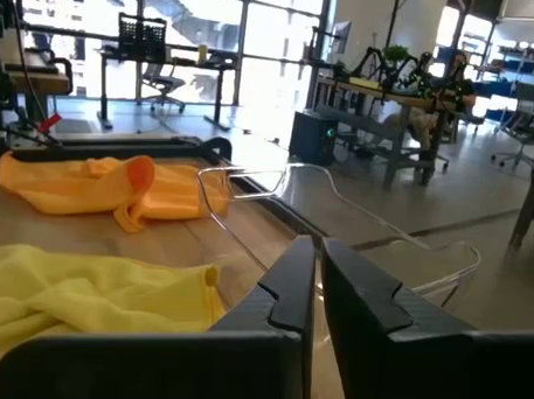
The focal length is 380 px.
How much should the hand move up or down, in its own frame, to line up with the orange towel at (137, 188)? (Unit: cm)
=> Down: 11.8 cm
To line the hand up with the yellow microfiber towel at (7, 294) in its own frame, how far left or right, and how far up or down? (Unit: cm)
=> Left: 26.1 cm, then down: 15.0 cm
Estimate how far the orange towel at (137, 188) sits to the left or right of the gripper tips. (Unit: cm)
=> Left: 20.9 cm
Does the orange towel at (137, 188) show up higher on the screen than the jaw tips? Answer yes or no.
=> Yes
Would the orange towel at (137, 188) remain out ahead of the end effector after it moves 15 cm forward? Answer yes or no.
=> Yes
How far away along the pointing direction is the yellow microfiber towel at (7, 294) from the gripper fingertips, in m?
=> 0.182 m
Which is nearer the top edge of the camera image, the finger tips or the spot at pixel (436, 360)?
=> The finger tips
